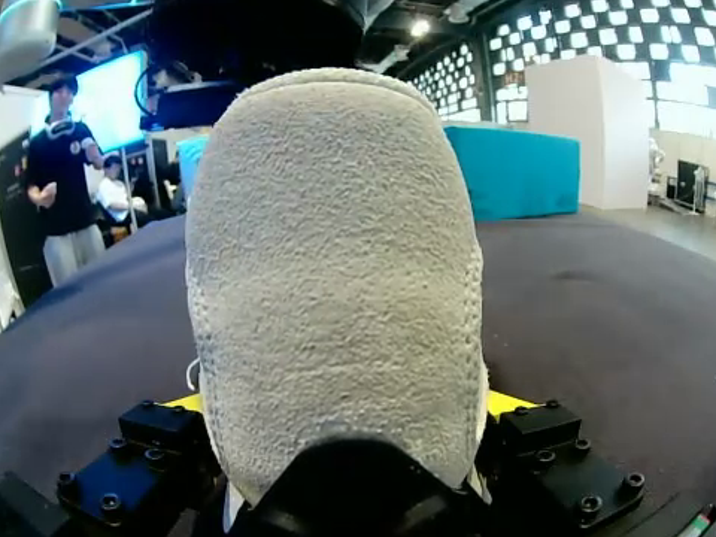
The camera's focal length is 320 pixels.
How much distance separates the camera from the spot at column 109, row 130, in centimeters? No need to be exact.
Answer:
Estimated at 137 centimeters.
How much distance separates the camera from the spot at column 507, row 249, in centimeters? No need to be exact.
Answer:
Estimated at 32 centimeters.
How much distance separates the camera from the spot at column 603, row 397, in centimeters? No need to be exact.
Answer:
Estimated at 11 centimeters.
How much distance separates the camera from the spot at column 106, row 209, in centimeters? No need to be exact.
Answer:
Estimated at 245 centimeters.
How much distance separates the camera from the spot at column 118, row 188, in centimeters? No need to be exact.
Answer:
Estimated at 248 centimeters.
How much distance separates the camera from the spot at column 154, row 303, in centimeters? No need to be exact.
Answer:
Estimated at 26 centimeters.
